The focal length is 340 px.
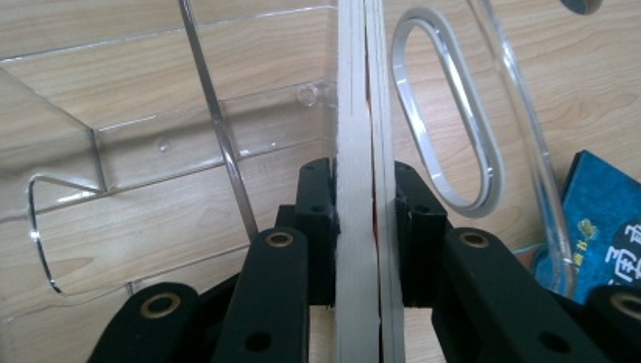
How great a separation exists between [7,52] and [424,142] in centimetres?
28.3

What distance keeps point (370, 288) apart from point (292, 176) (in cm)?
15.4

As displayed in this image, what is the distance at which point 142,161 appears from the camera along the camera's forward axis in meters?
0.216

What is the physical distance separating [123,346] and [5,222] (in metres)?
0.216

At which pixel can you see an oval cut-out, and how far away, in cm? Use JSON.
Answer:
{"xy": [449, 128], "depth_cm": 25.6}

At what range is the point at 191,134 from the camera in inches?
8.80

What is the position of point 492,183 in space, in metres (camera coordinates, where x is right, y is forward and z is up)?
(0.057, 0.112, -0.001)

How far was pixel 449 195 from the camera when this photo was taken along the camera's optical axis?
0.245 metres

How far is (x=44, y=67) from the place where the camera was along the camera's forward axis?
21.6 centimetres

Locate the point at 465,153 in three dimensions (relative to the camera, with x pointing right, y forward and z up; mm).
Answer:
(110, 255, 21)

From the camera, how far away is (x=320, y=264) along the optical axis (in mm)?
82

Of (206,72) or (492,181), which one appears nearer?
(492,181)

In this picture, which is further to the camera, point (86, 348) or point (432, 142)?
point (432, 142)

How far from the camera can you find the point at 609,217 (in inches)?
9.19

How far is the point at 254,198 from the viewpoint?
0.224 meters

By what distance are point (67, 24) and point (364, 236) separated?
0.830 ft

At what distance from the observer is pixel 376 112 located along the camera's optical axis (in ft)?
0.324

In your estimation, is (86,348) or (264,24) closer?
(86,348)
